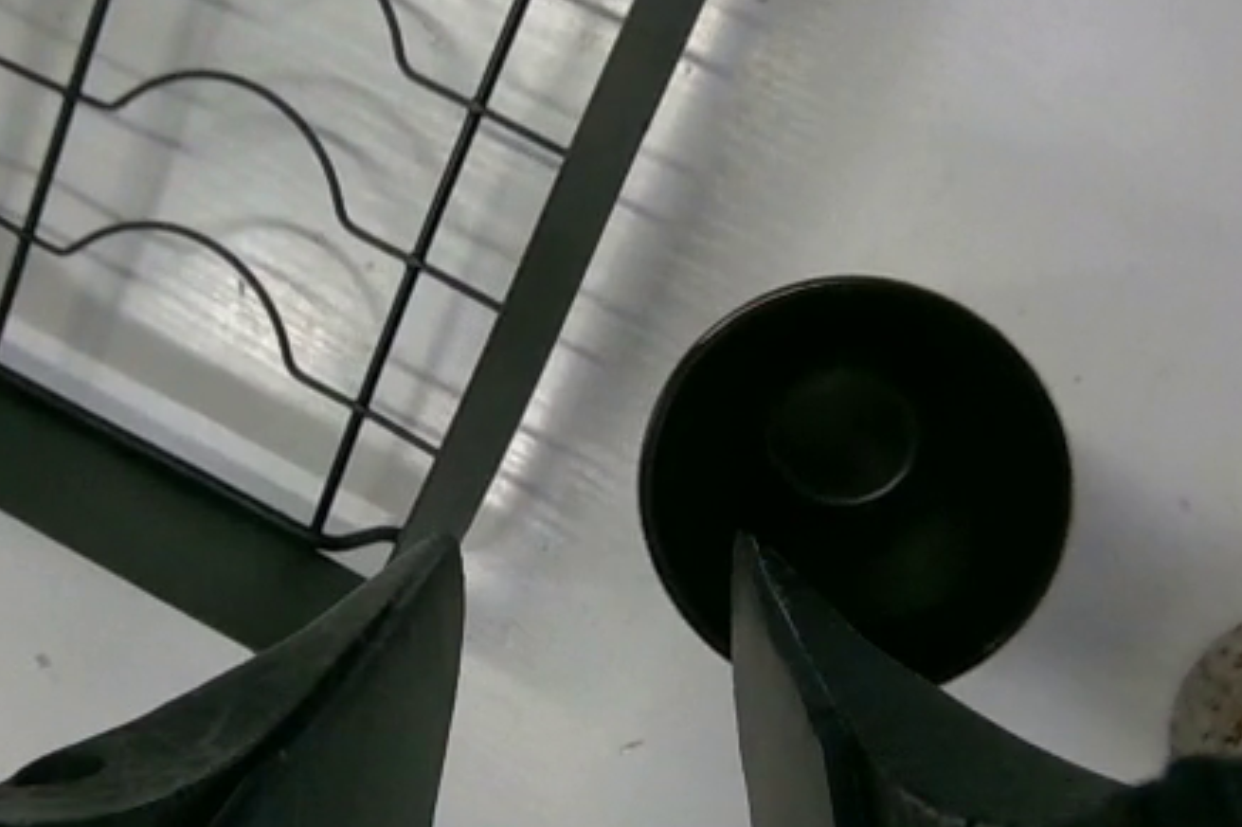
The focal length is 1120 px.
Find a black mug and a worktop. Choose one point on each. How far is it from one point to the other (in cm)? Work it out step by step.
Black mug: at (856, 470), depth ~ 24.9 cm
Worktop: at (1178, 98), depth ~ 23.6 cm
Offset across the image ~ 10.4 cm
Depth offset = 24.9 - 23.6 = 1.3 cm
Straight-line distance = sqrt(offset across the image**2 + depth offset**2) = sqrt(10.4**2 + 1.3**2) = 10.5 cm
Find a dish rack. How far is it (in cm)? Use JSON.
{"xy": [584, 183], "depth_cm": 19.8}
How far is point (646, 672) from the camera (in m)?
0.273
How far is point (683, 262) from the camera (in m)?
0.258
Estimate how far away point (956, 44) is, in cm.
24.2
